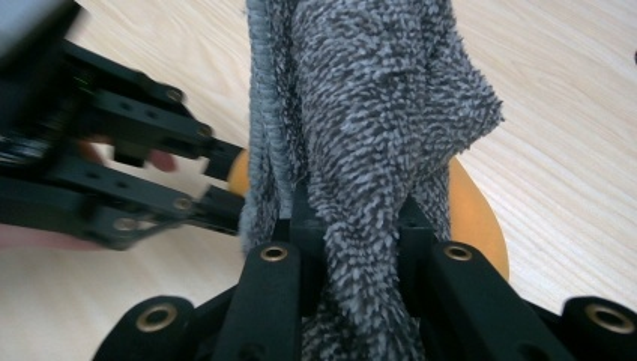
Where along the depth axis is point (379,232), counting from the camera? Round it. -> Approximately 8 centimetres.
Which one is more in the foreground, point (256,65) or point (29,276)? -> Point (256,65).
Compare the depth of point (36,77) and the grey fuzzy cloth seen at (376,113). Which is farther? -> Point (36,77).
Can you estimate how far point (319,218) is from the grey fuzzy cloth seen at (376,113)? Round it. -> Approximately 3 centimetres.
